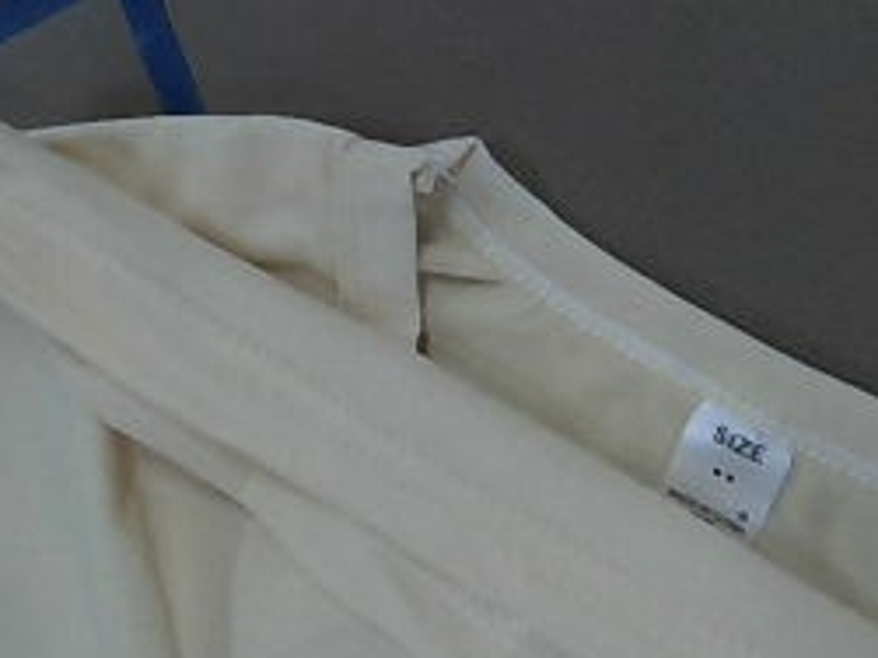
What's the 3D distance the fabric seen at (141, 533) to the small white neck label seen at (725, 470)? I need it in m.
roughly 0.134 m
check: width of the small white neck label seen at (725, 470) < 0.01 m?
nope
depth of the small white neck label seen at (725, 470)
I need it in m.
roughly 0.309 m
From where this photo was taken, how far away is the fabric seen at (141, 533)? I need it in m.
roughly 0.361 m
